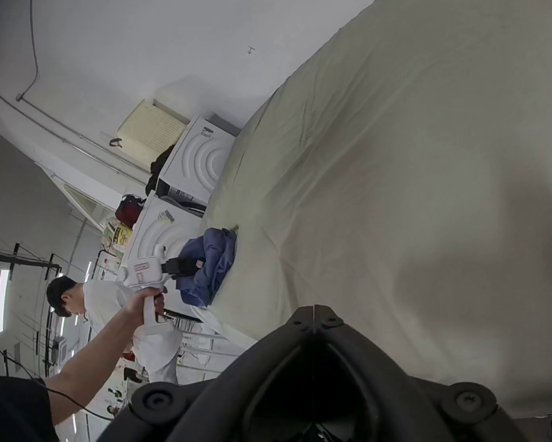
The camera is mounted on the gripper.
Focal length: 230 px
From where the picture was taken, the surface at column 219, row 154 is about 145.2 cm away.
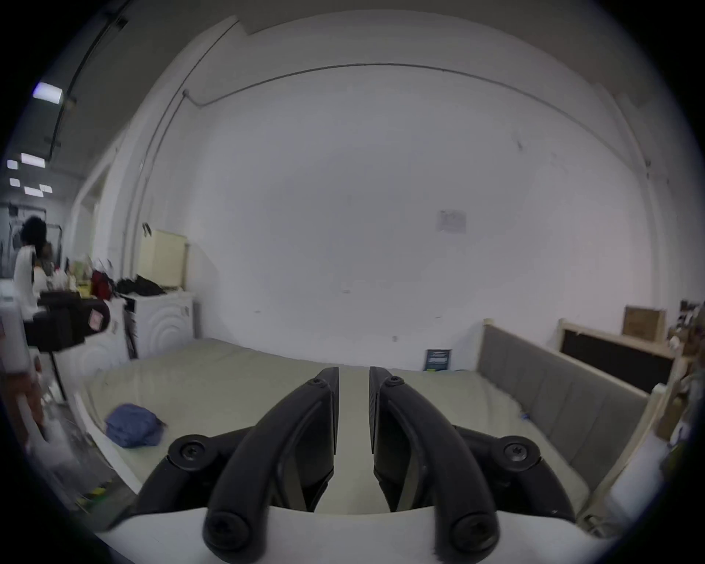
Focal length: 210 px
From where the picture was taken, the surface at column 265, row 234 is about 141.3 cm away.
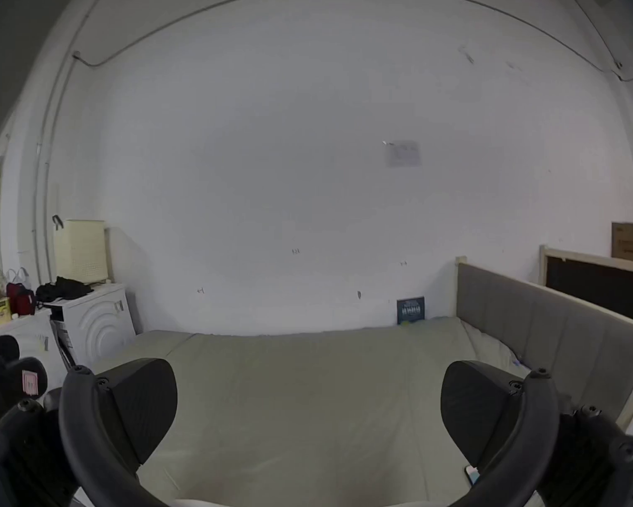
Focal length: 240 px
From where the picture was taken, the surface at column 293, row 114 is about 124.8 cm away.
